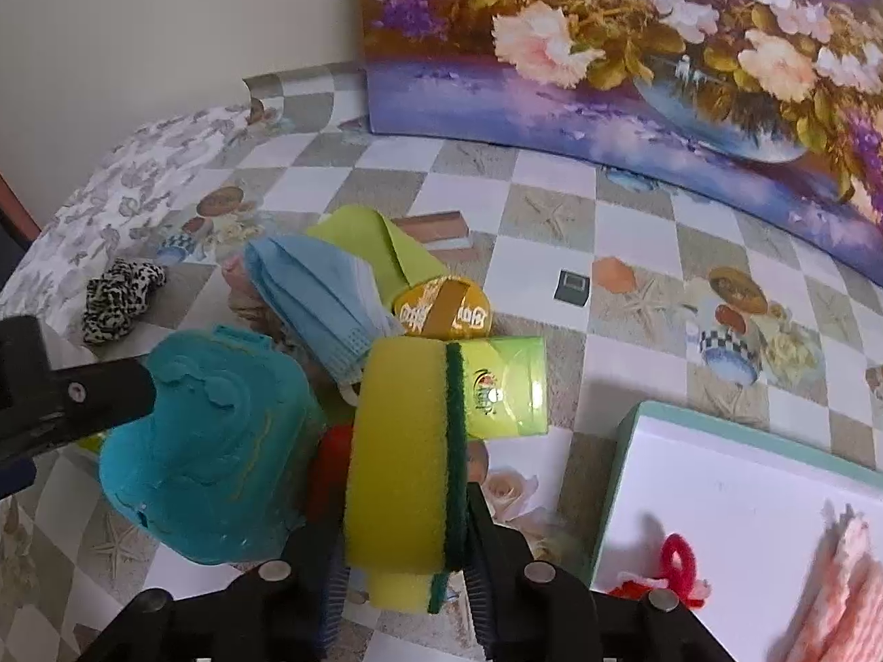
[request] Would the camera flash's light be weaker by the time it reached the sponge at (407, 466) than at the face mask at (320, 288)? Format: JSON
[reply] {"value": "no"}
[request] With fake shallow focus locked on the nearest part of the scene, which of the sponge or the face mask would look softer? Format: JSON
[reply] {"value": "the face mask"}
